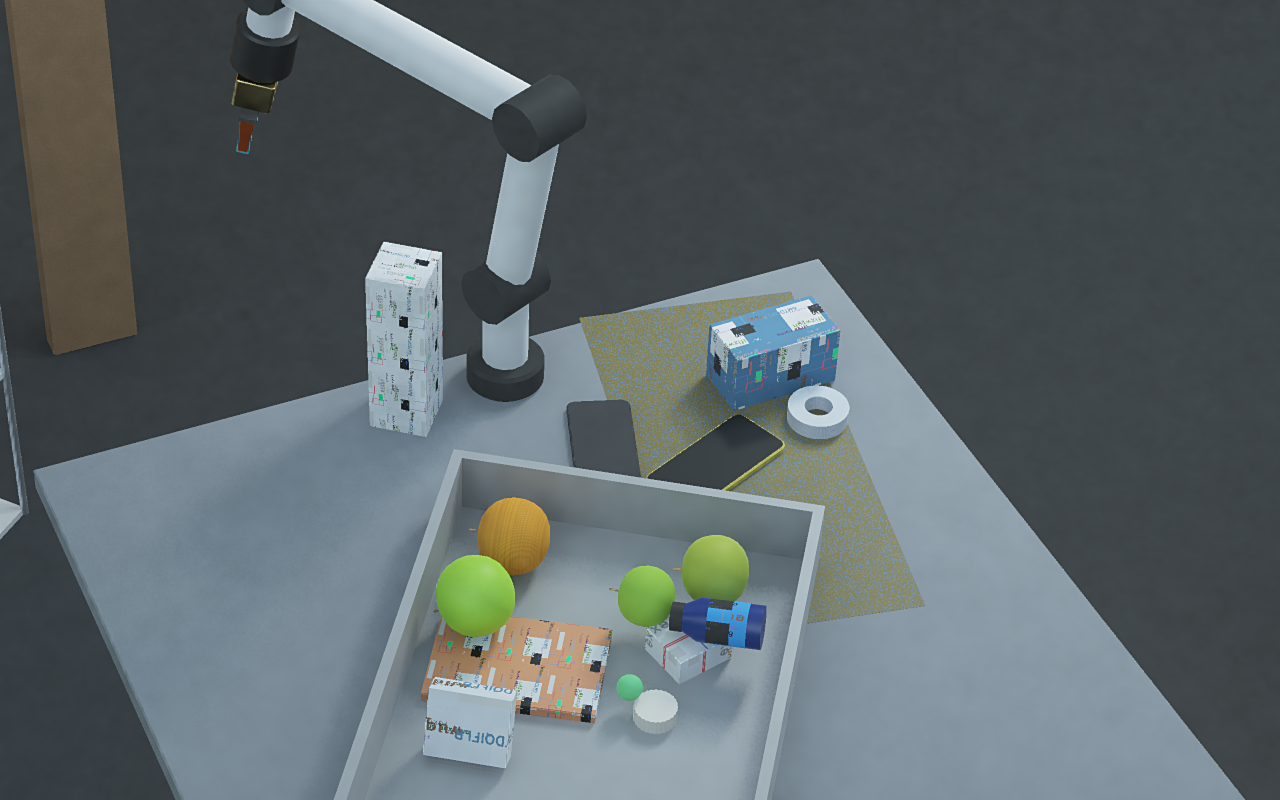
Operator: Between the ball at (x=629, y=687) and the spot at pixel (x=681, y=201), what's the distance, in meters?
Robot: 2.10 m.
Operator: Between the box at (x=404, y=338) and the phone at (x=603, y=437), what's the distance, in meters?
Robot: 0.25 m.
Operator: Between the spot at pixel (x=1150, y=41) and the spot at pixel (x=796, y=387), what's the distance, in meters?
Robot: 2.24 m.
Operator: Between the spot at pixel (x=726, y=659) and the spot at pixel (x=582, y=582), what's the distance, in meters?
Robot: 0.18 m.
